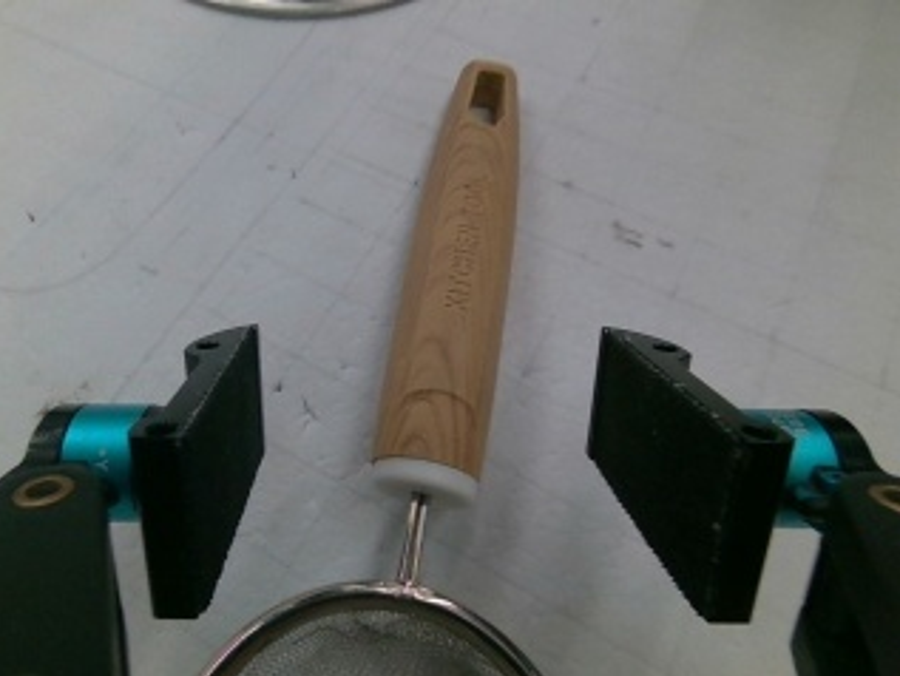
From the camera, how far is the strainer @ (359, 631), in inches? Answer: 4.6 inches
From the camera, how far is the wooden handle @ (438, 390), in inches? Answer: 4.6 inches
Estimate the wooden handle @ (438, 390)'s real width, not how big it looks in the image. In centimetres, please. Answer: 2.1 centimetres
